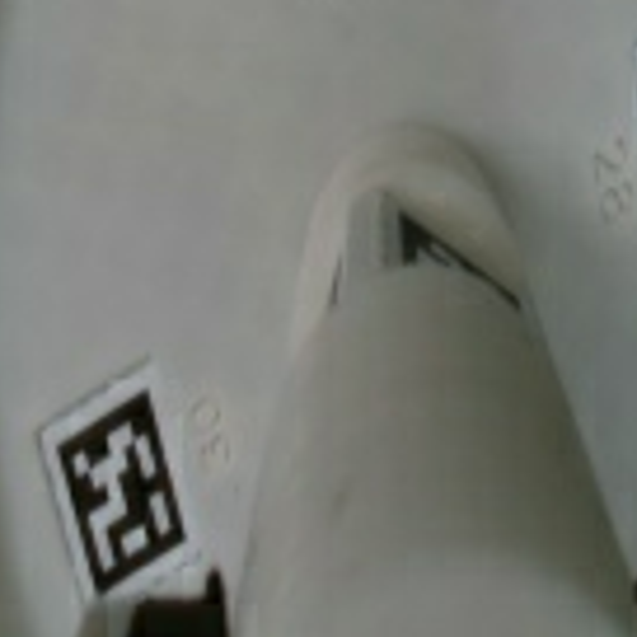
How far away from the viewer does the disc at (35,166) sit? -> 14.9 centimetres
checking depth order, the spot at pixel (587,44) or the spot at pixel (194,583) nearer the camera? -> the spot at pixel (587,44)
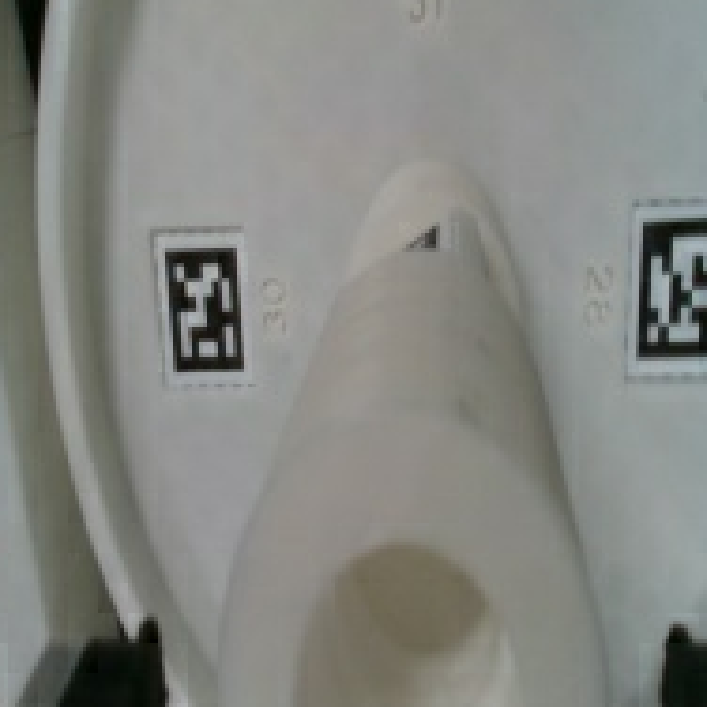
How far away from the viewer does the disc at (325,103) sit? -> 15.5 centimetres
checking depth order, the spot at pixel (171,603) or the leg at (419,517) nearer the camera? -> the leg at (419,517)
